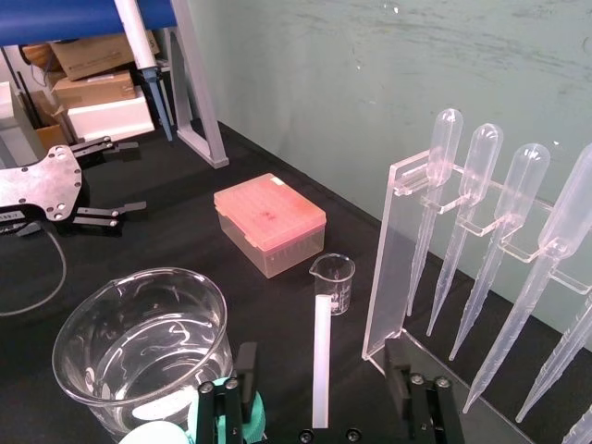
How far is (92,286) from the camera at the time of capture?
0.397 metres

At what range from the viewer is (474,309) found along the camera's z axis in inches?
8.33

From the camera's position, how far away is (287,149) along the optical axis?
112.3cm

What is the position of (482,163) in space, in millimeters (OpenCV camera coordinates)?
(88, -31, 174)

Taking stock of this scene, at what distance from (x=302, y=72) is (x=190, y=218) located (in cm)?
58.7

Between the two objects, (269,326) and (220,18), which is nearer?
(269,326)

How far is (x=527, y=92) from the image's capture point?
513 millimetres

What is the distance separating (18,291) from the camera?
15.41 inches

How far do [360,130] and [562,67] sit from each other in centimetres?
41.0

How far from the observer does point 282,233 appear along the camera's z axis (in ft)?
1.246

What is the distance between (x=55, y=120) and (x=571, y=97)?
2.396 meters

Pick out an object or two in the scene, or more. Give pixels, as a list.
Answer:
- rod (321, 371)

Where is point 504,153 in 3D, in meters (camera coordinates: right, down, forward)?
(0.321, -0.117, 0.567)

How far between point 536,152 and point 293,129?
3.097ft

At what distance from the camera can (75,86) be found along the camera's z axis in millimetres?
1450

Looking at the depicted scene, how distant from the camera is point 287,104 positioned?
102.4cm

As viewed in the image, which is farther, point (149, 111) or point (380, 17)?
point (149, 111)

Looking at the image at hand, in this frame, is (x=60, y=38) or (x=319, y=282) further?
(x=60, y=38)
